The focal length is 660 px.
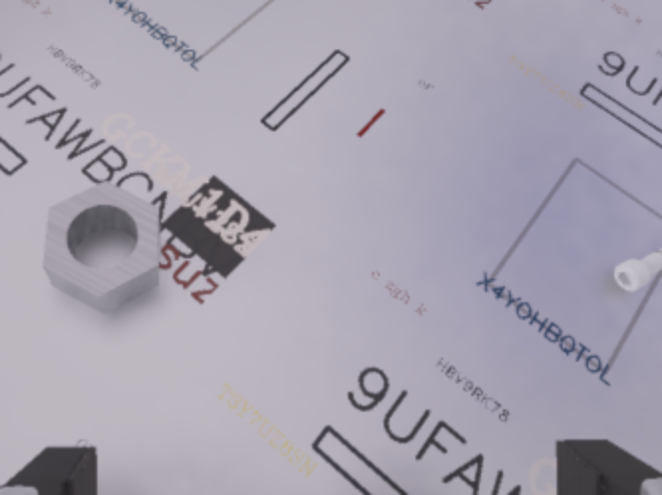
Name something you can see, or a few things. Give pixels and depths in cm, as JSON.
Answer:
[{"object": "nut", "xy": [88, 221], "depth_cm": 19.5}, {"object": "bolt", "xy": [653, 263], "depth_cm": 23.3}]

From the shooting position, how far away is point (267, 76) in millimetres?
242

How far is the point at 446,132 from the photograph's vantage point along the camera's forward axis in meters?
0.248

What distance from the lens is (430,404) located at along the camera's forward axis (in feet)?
0.672

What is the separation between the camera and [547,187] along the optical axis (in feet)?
0.809
